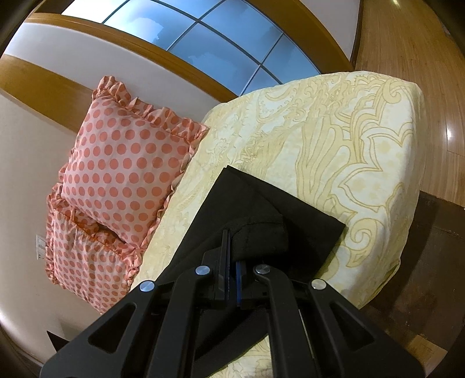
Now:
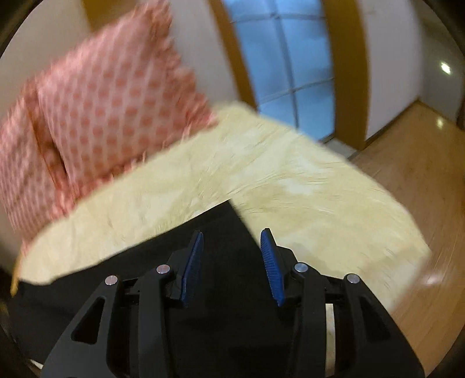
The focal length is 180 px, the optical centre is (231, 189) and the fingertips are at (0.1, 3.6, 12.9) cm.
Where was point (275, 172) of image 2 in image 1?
[255, 126]
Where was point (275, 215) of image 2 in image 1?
[263, 153]
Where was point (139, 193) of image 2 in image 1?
[179, 212]
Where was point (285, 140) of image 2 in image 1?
[253, 101]
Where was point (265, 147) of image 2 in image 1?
[243, 116]
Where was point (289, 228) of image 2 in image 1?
[277, 153]
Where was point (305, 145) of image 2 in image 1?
[266, 93]
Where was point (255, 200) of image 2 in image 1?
[248, 153]
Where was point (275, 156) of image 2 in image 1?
[252, 116]
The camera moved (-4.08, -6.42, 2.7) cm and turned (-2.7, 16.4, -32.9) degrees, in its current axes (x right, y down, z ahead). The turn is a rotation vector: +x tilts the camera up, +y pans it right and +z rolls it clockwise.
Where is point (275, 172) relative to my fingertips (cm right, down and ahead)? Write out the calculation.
In image 1: (255, 126)
Lens distortion: small
Corrected for the turn = (255, 126) rotated by (2.7, -16.4, 32.9) degrees = (239, 127)
Shift in y = 127 - 172 = -45 px
Pixels from centre = 127 - 189 = -62 px
Depth = (focal length * move down - pixels from centre * move ahead) / shift = (180 * (-6.42) - (-62) * 2.7) / (-45) = (-1155.6 - (-167.4)) / (-45) = -988.2 / (-45) = 22.0 cm
Right of the camera = (x - centre x) * depth / focal length = (275 - 231) * 22.0 / 180 = 5.4 cm
Down from the camera = (y - centre y) * depth / focal length = (172 - 189) * 22.0 / 180 = -2.1 cm
Offset = (right, down, depth) - fingertips = (5.4, -2.1, 22.0) - (0.1, 3.6, 12.9) = (5.3, -5.7, 9.1) cm
Between the fingers? no
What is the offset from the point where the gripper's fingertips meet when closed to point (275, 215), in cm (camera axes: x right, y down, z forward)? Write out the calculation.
In image 1: (263, 153)
Lens distortion: small
Corrected for the turn = (263, 153) rotated by (2.7, -16.4, 32.9) degrees = (230, 154)
Shift in y = 154 - 215 = -61 px
Pixels from centre = 154 - 189 = -35 px
Depth = (focal length * move down - pixels from centre * move ahead) / shift = (180 * (-6.42) - (-35) * 2.7) / (-61) = (-1155.6 - (-94.5)) / (-61) = -1061.1 / (-61) = 17.4 cm
Right of the camera = (x - centre x) * depth / focal length = (275 - 231) * 17.4 / 180 = 4.3 cm
Down from the camera = (y - centre y) * depth / focal length = (215 - 189) * 17.4 / 180 = 2.5 cm
Offset = (right, down, depth) - fingertips = (4.3, 2.5, 17.4) - (0.1, 3.6, 12.9) = (4.2, -1.1, 4.5) cm
Between the fingers? no
